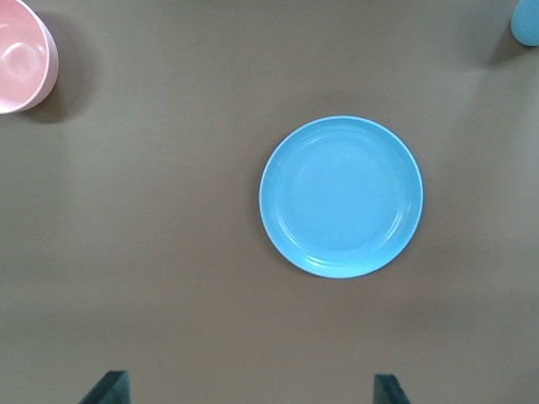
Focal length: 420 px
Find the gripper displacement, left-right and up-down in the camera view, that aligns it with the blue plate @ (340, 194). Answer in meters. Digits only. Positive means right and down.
[0.088, -0.066]
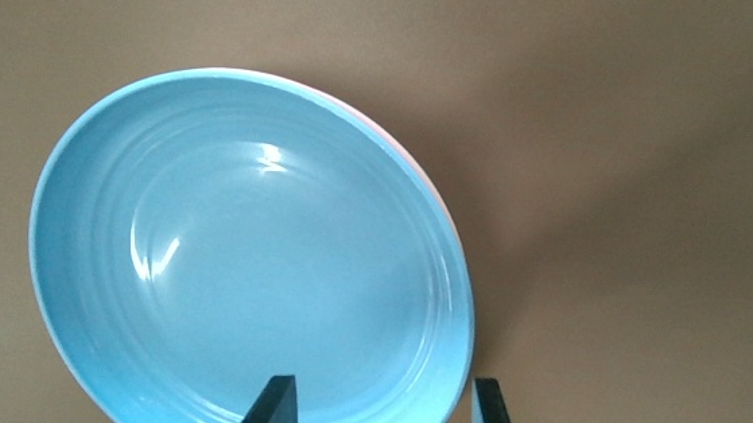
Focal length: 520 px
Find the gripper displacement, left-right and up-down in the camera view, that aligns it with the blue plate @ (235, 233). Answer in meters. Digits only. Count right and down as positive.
[-0.078, -0.041]
